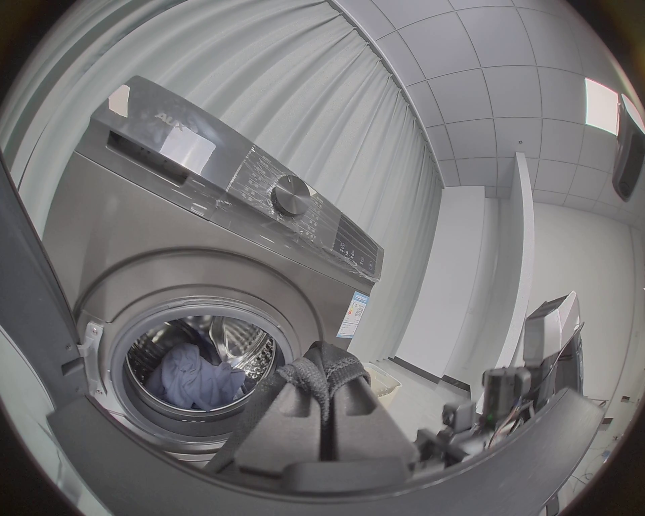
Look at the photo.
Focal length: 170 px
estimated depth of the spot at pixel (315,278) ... 30 cm
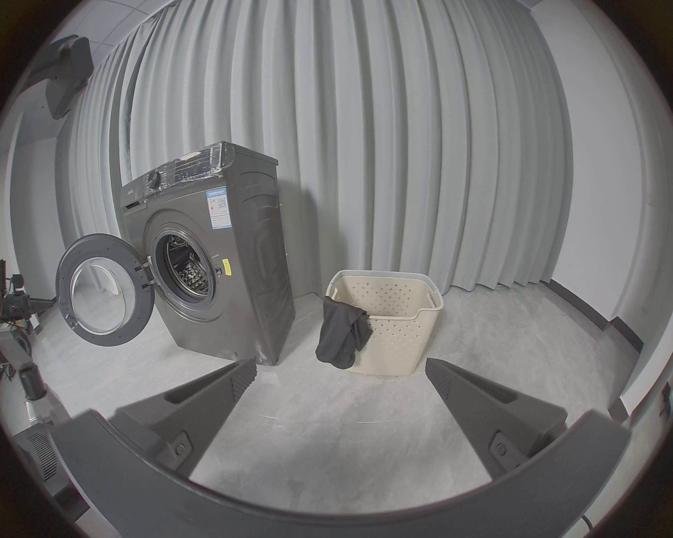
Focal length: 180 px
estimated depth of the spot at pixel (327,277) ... 114 cm
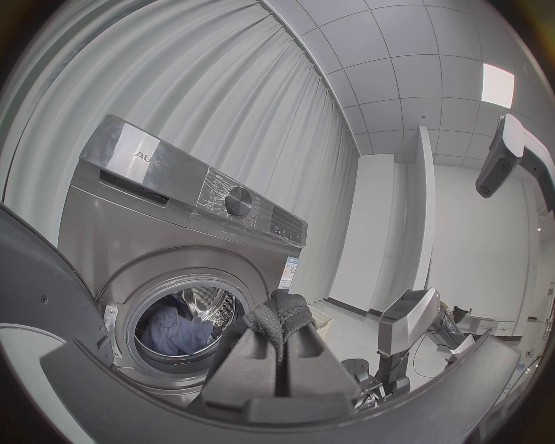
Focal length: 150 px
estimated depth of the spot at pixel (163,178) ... 20 cm
